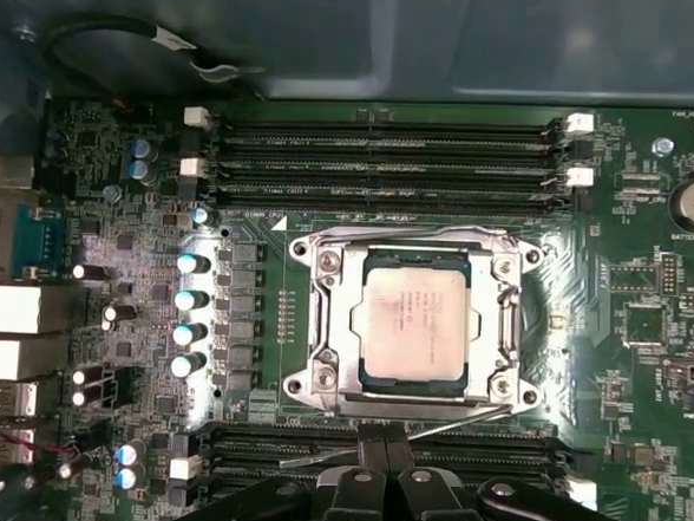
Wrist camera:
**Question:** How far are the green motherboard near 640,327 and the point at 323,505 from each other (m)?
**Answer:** Looks like 0.148 m.

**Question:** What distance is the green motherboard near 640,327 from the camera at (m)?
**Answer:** Depth: 0.184 m.

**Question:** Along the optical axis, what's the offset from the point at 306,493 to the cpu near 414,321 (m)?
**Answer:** By about 0.076 m.

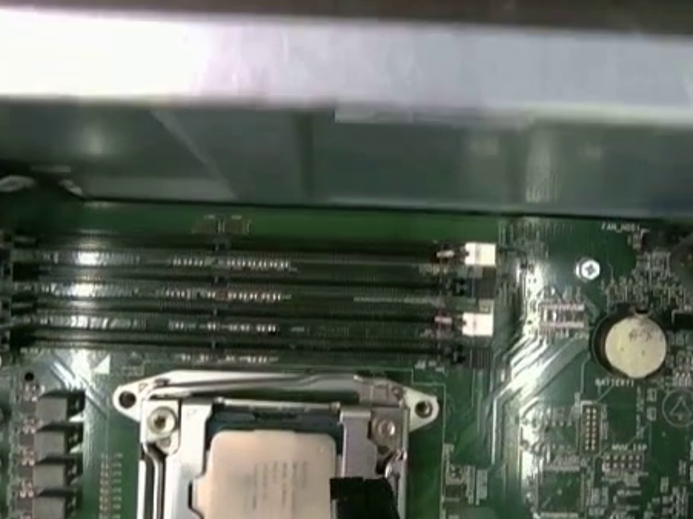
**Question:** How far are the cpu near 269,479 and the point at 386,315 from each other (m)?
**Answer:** Looks like 0.062 m.

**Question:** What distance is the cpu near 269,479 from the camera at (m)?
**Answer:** Depth: 0.184 m.

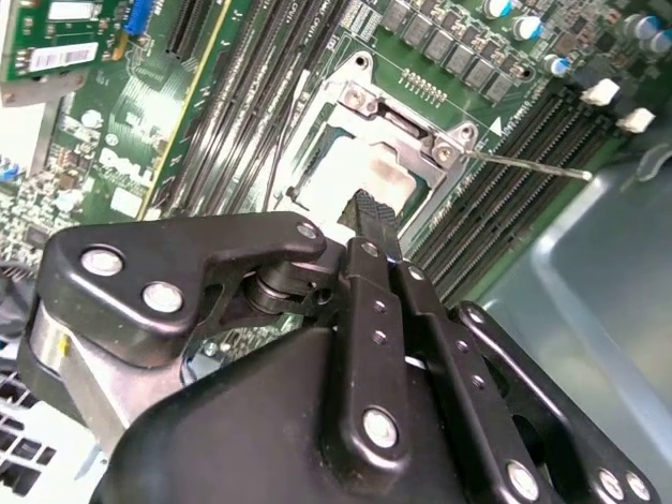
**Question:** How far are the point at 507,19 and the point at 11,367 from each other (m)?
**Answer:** Looks like 0.322 m.

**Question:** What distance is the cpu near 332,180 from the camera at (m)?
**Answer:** Depth: 0.194 m.

